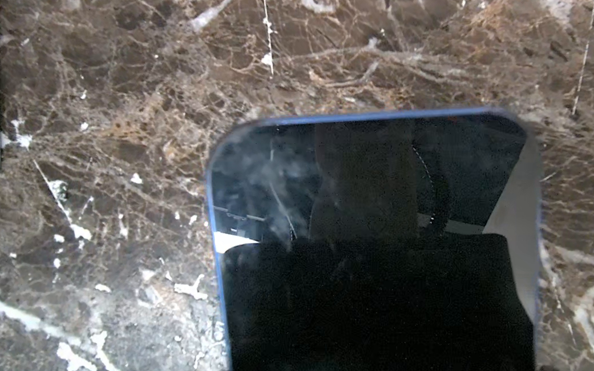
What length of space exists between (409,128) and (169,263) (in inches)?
5.58

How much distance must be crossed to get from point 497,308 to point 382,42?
12.2cm

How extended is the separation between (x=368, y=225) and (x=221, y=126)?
11.4 centimetres

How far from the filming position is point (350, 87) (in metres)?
0.172

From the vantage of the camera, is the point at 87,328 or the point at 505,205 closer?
the point at 505,205

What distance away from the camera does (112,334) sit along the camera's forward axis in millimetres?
199

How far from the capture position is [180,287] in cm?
19.1

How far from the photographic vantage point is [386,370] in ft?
0.302

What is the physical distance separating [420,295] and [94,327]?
166mm

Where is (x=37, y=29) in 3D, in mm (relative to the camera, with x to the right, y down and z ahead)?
(-115, -68, 209)

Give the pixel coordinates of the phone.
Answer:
(375, 188)

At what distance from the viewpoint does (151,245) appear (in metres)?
0.195

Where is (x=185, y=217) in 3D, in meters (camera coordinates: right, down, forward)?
(-0.047, 0.013, 0.191)

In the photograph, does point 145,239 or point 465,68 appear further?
point 145,239

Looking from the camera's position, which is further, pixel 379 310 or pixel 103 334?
pixel 103 334

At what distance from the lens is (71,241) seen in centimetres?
20.5

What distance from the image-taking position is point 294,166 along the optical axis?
0.299 ft

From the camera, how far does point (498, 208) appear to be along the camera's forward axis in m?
0.082
